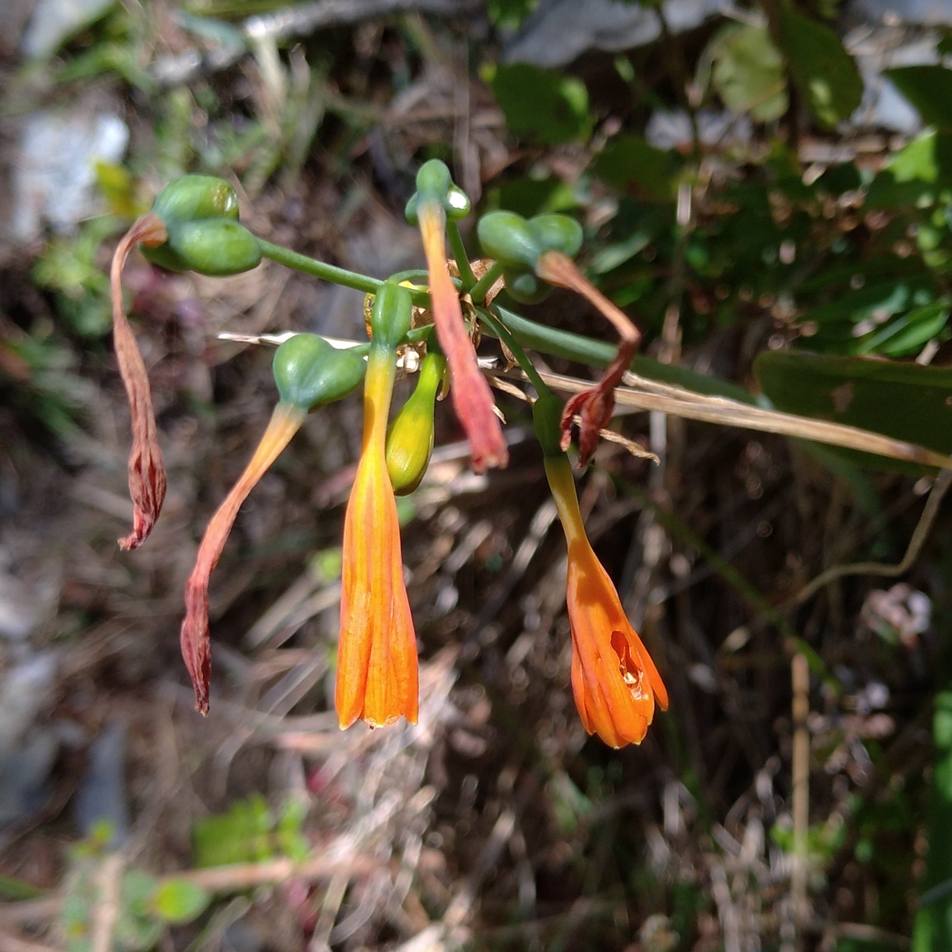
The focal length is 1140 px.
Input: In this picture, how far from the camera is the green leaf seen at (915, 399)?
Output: 145 mm
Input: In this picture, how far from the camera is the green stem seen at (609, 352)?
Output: 138 mm
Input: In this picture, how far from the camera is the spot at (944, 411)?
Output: 146 mm
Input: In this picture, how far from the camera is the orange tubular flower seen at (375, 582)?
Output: 118 mm
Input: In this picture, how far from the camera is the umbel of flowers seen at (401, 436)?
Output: 120 mm
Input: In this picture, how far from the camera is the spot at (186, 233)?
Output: 115 mm
